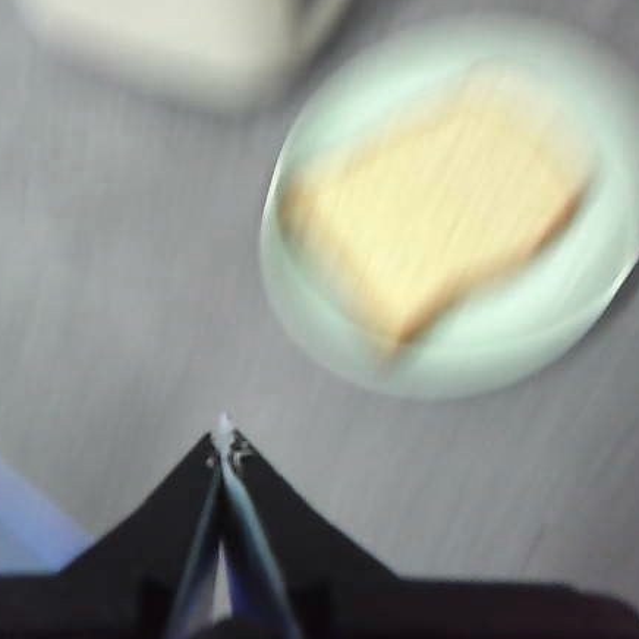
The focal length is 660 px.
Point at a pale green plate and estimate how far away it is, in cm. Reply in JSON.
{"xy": [516, 324], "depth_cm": 35.7}
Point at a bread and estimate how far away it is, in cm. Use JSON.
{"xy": [428, 210], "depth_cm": 39.0}
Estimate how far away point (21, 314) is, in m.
0.444
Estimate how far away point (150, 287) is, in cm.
42.4
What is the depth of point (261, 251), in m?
0.408
